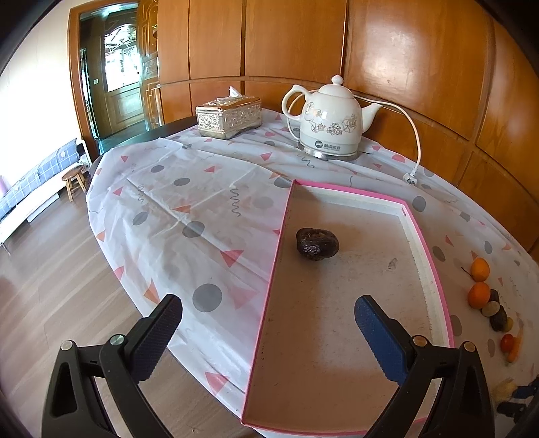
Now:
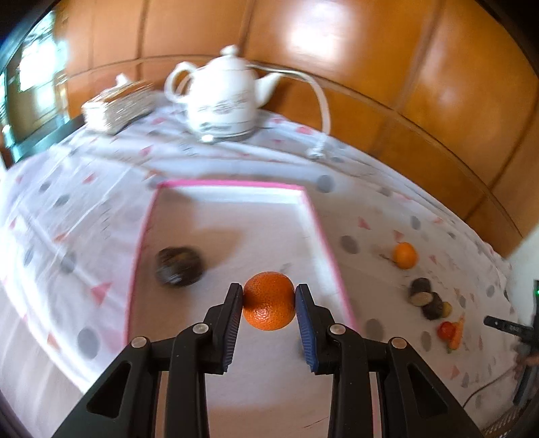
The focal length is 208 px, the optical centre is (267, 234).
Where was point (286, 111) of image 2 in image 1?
[382, 139]
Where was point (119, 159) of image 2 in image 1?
[240, 158]
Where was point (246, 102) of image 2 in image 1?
[354, 127]
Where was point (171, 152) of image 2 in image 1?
[291, 161]
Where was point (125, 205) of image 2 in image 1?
[254, 194]
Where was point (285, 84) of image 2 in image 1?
[381, 114]
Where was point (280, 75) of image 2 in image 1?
[378, 105]
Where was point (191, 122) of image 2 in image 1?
[304, 139]
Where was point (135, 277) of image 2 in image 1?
[279, 244]
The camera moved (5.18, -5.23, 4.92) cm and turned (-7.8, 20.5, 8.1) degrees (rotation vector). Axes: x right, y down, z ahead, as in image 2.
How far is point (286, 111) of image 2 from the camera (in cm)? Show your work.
Same point in image 1: (382, 139)
Lens distortion: too large to triangulate
Depth ≈ 43.3 cm
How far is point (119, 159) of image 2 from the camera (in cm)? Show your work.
Same point in image 1: (240, 158)
Lens distortion: too large to triangulate
Depth ≈ 28.8 cm
